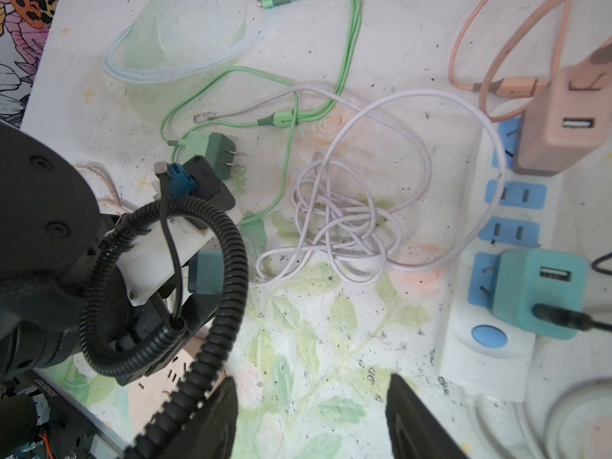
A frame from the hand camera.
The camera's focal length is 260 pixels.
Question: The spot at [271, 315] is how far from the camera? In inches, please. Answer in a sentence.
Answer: I'd estimate 9.9 inches.

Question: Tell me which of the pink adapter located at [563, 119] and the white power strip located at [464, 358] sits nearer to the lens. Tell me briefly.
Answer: The pink adapter, I think.

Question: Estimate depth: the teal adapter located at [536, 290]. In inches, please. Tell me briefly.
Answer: 4.9 inches, roughly.

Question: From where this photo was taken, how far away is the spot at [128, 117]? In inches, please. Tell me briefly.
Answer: 14.2 inches from the camera.

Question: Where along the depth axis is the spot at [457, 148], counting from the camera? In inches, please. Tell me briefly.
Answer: Roughly 8.4 inches.

